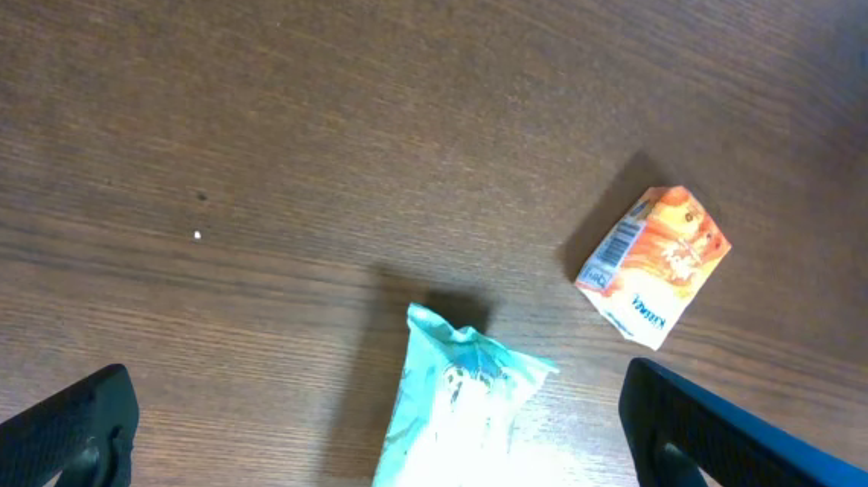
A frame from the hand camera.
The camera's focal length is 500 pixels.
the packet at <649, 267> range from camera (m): 0.256
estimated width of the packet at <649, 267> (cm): 5.6
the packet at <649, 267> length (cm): 8.0
